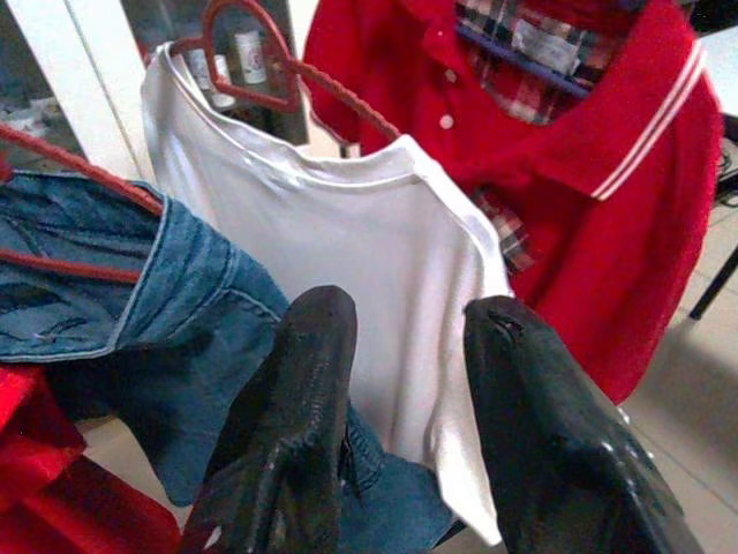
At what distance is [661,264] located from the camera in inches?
12.99

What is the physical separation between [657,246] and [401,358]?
0.644 feet

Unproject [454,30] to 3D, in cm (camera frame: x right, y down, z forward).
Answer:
(6.6, -20.2, 38.2)

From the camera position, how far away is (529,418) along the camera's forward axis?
6.6 centimetres

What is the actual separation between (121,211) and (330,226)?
121 millimetres

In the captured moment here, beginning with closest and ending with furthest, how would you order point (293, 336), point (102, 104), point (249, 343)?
point (293, 336) < point (249, 343) < point (102, 104)

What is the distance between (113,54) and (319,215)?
577 millimetres

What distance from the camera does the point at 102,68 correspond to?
0.676m

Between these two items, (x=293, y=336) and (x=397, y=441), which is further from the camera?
(x=397, y=441)

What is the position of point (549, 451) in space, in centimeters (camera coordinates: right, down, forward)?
(2.3, 2.3, 6.1)

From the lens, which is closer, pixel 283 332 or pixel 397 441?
pixel 283 332

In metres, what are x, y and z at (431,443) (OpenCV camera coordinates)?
(0.044, 0.127, 0.358)

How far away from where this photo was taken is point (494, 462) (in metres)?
0.079

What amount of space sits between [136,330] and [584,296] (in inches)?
12.63

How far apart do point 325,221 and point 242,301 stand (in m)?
0.092

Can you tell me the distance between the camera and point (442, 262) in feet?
0.898

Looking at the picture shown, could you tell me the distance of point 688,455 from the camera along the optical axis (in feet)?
3.118

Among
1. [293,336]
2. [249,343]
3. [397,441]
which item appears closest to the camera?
[293,336]

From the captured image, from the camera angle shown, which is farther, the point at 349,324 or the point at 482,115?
the point at 482,115

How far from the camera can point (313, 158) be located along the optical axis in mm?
282

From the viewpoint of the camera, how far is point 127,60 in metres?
0.686

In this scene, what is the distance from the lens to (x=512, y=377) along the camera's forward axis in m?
0.072

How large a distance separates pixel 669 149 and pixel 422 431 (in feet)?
0.846
